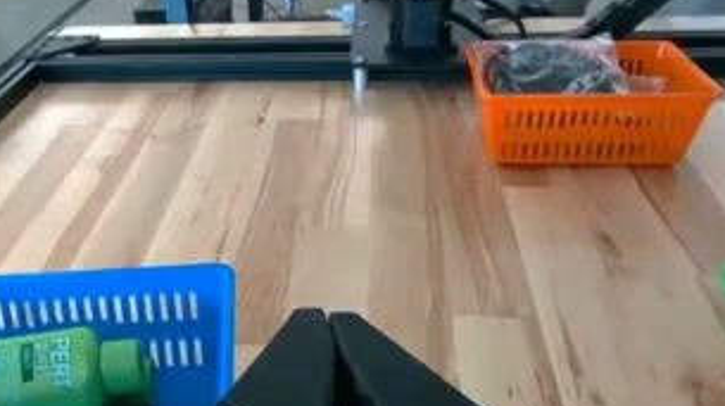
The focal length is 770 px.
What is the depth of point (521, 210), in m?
0.50
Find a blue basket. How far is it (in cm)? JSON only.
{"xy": [162, 305], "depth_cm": 36.2}
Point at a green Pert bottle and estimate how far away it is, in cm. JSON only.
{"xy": [20, 383], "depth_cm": 31.6}
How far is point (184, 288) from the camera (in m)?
0.36
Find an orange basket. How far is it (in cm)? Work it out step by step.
Location: (543, 127)
Opposite edges: (478, 103), (711, 103)
Apparent size = 711 - 478 = 233 px
Real size ~ 14.9 cm
Distance = focal length * real size / apparent size = 770 * 14.9 / 233 = 49.2 cm
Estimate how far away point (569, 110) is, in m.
0.51
